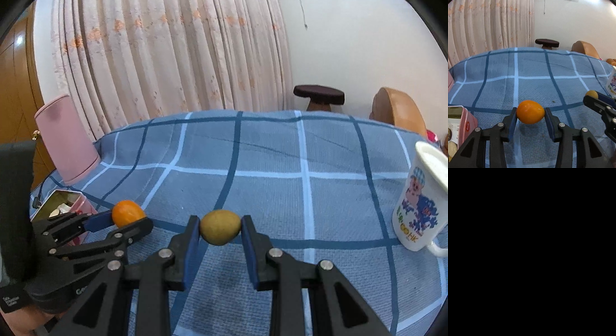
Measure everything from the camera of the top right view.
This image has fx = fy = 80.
Q: Measure the width of the orange fruit @ (530, 113) from the image. Measure in mm. Format: JSON
A: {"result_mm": 36}
Q: Which one is more in the foreground, the orange fruit @ (530, 113) or the dark stool @ (547, 43)? Format: JSON
A: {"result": "orange fruit"}
Q: quick check: the blue checked tablecloth @ (532, 69) or the yellow-green fruit @ (591, 94) closer to cam? Format: JSON
A: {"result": "yellow-green fruit"}
